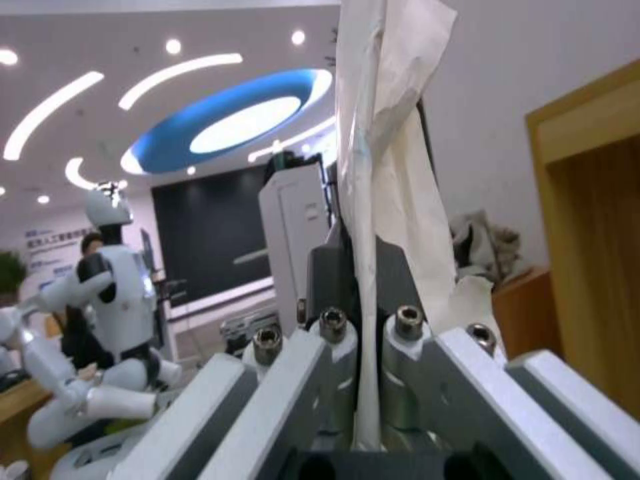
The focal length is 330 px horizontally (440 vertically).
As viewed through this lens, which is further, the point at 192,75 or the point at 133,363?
the point at 192,75

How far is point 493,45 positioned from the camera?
1.531 metres

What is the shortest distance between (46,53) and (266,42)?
2.763 m

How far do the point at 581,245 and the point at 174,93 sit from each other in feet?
18.232

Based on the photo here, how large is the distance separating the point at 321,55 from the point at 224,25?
65.81 inches

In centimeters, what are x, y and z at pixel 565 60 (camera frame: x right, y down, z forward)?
(94.3, -52.6, 125.3)

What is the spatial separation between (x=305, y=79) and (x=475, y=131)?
441.0 centimetres

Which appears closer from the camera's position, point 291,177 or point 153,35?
point 291,177

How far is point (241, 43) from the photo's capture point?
188.26 inches

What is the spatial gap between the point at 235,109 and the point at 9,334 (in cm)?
488.4

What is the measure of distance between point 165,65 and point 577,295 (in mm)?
5240

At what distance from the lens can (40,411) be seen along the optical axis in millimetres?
1456

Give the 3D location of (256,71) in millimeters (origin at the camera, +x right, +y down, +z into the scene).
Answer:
(-1082, -2095, 5327)

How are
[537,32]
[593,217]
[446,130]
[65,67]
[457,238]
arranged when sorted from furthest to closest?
[65,67]
[446,130]
[537,32]
[457,238]
[593,217]

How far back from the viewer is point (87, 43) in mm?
4006

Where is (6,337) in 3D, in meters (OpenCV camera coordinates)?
(-1.264, 0.289, 1.292)

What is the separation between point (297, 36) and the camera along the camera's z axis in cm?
502.5

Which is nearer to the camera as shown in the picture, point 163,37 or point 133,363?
point 133,363

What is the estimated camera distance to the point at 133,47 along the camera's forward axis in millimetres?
4258

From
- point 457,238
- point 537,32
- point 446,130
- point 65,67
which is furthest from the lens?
point 65,67

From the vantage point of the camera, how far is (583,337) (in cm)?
76.5

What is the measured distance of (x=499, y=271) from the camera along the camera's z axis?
3.303 feet

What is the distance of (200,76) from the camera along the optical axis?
16.524 ft
